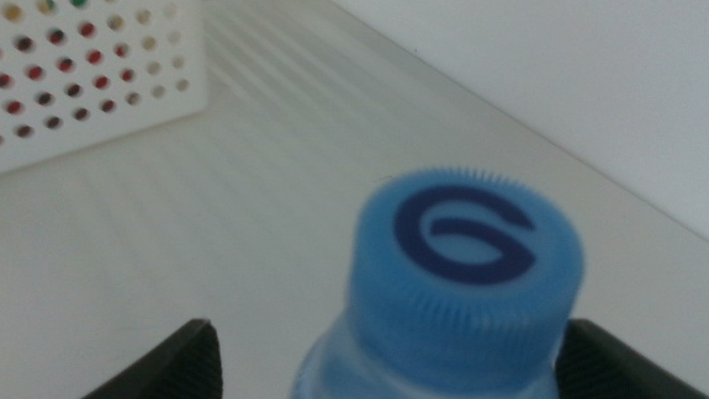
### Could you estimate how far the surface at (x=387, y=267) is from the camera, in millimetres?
About 281 millimetres.

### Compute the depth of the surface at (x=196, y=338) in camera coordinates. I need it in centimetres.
About 10.4 centimetres.

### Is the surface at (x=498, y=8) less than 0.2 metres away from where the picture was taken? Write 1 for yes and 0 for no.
0

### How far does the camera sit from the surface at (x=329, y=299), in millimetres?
About 265 millimetres.

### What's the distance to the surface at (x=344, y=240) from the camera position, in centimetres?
About 29.7 centimetres.

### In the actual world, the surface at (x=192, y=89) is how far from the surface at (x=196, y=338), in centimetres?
About 29.1 centimetres.

